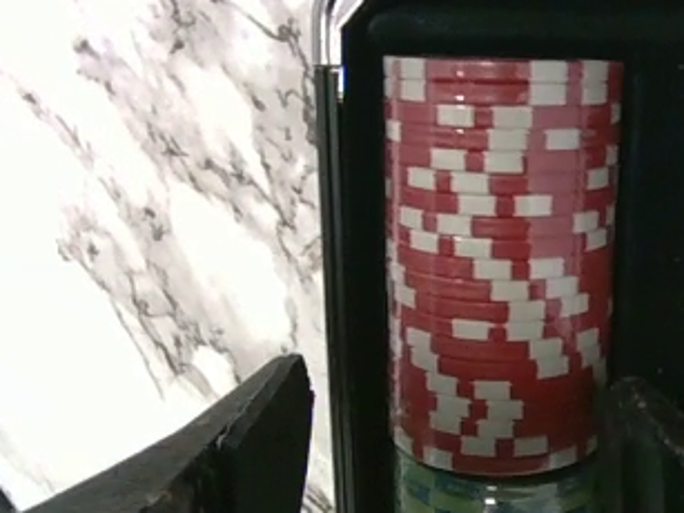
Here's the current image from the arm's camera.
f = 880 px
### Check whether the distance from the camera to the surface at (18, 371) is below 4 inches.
No.

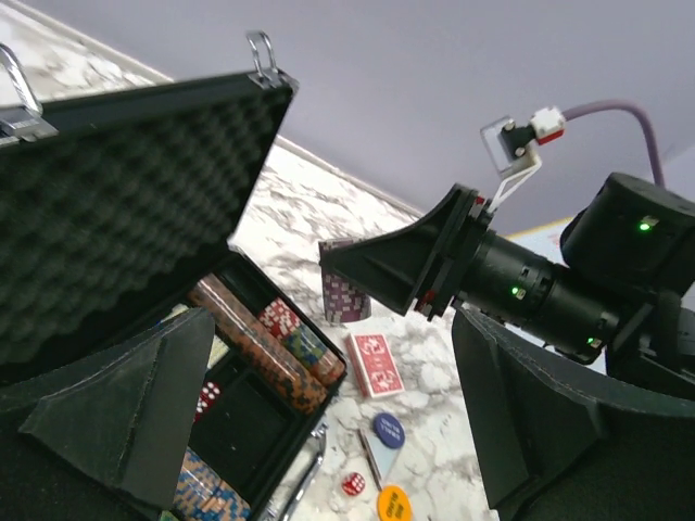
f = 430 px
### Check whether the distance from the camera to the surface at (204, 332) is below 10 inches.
Yes.

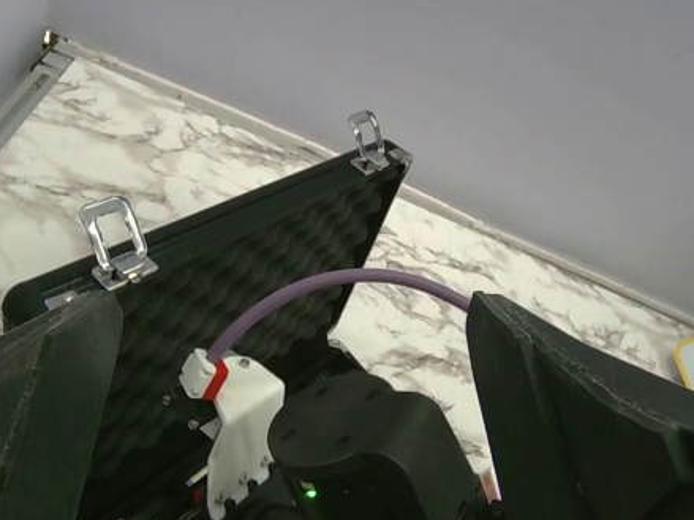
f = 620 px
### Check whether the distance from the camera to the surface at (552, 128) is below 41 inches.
Yes.

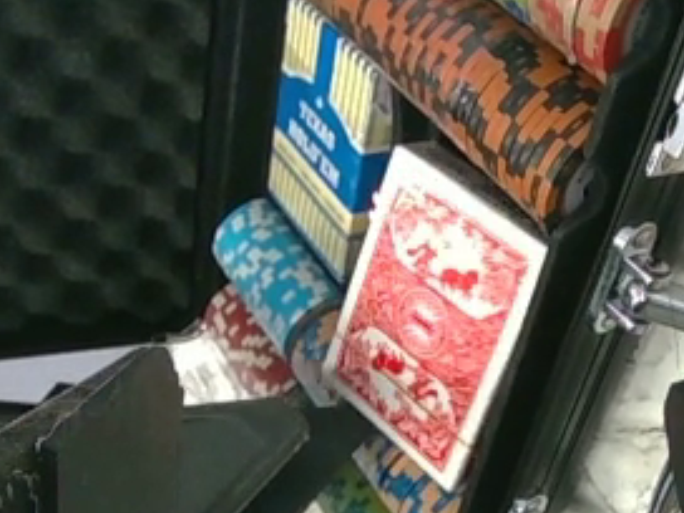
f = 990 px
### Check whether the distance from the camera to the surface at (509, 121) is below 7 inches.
No.

